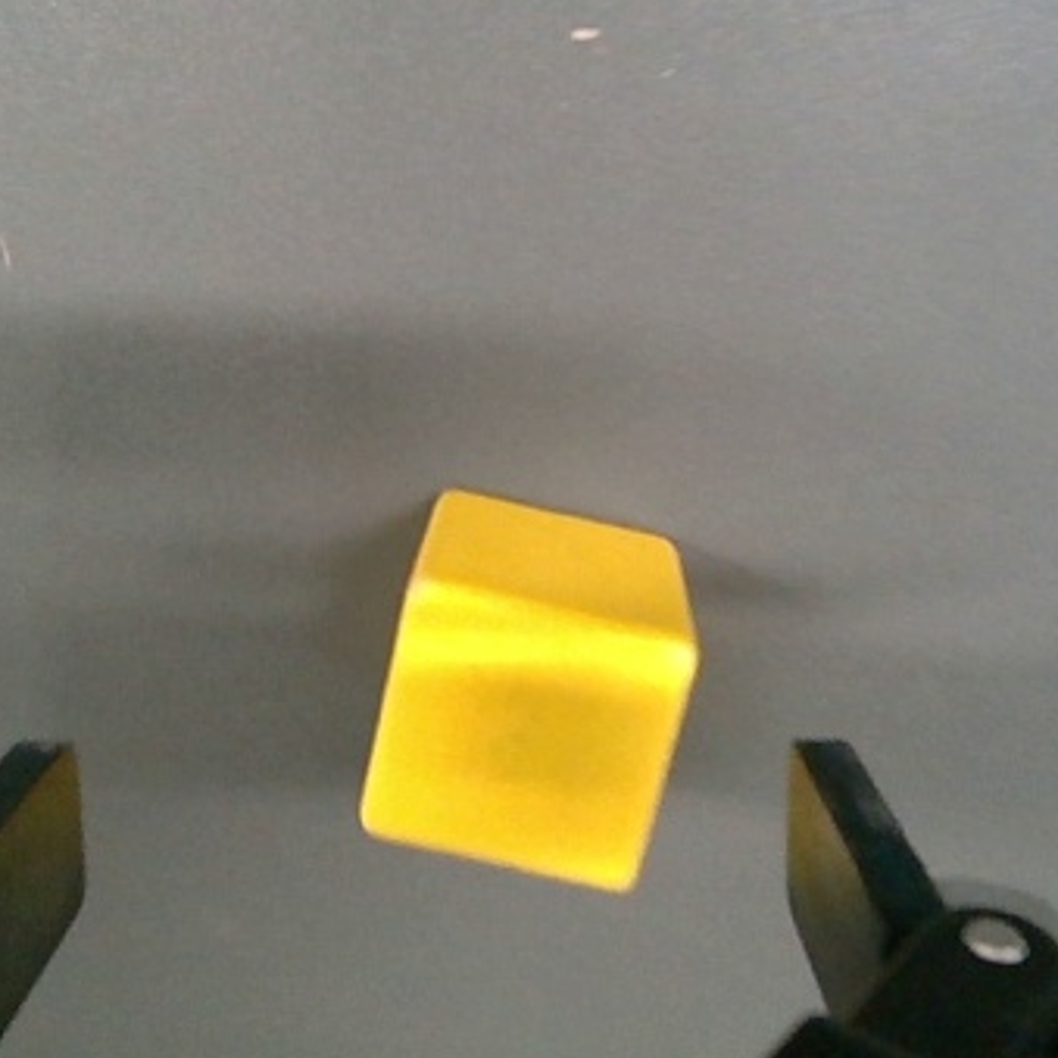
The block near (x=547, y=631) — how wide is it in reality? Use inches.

Something like 1.9 in.

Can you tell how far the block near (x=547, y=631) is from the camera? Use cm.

Depth: 19.8 cm.

